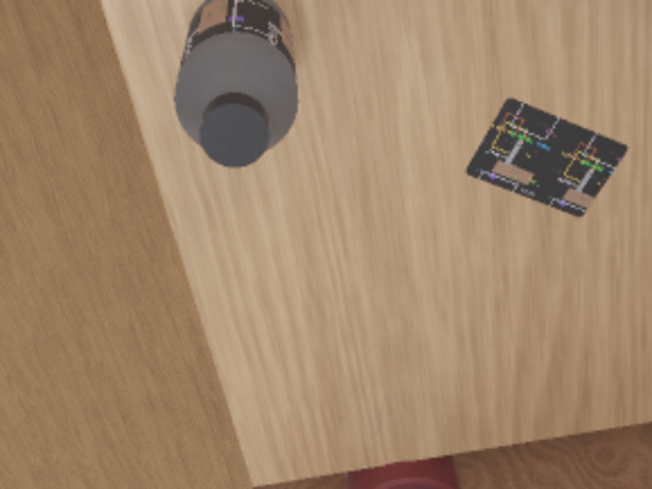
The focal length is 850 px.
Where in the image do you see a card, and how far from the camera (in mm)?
(544,158), 527 mm

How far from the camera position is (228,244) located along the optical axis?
0.544m

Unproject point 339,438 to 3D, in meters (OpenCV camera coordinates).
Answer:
(0.010, 0.146, 0.639)

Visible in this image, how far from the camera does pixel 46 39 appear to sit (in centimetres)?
138.9

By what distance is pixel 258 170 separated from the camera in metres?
0.518

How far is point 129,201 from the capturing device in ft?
5.101

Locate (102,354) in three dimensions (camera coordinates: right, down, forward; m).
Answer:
(-0.461, 0.228, 1.734)

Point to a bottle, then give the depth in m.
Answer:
(238, 77), 0.374 m

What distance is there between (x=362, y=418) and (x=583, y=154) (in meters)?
0.247

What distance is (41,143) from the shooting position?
58.38 inches

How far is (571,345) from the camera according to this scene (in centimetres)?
60.6

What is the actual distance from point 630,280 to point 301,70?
10.54 inches

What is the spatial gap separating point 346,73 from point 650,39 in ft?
0.571

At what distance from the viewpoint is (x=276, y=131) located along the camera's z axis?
15.47 inches

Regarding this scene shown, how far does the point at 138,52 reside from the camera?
475 millimetres
